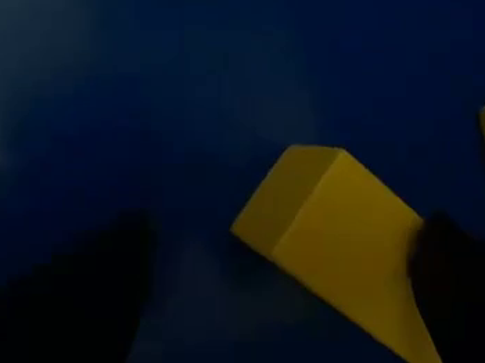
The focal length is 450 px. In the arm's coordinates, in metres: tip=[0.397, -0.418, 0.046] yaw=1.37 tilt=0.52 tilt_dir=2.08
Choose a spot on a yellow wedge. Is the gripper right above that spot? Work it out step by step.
Yellow wedge: pixel (333, 237)
Where the gripper would land: (276, 225)
Offset right in the picture ≈ 0.004 m
Offset up in the picture ≈ 0.000 m
Picture right, in the arm's axes = (cos(yaw), sin(yaw)) = (cos(1.37), sin(1.37)) = (0.199, 0.980)
Picture up, in the arm's axes = (-sin(yaw), cos(yaw)) = (-0.980, 0.199)
Move = offset right · picture right + offset up · picture up = 0.004 · (0.199, 0.980) + 0.000 · (-0.980, 0.199) = (0.001, 0.004) m
Goal = tip + move = (0.397, -0.418) + (0.001, 0.004) = (0.398, -0.414) m
Length of the move = √(0.001² + 0.004²) = 0.004 m
Lined up (within 0.02 m)? 0.004 < 0.02, so yes
